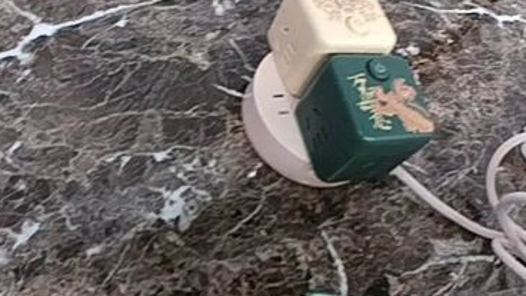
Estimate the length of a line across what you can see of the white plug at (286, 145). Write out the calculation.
Physical size ≈ 7.6 cm
Edge pixels: (252, 80), (308, 185)
Size in the image = sqrt((308 - 252)^2 + (185 - 80)^2) = 119 px
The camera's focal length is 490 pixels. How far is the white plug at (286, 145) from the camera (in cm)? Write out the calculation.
Distance = focal length * physical size / size in the image = 490 * 7.6 / 119 = 31.3 cm
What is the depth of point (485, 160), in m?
0.39
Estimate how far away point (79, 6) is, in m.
0.32
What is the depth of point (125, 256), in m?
0.27
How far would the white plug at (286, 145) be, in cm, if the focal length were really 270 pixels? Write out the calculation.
Distance = focal length * physical size / size in the image = 270 * 7.6 / 119 = 17.2 cm
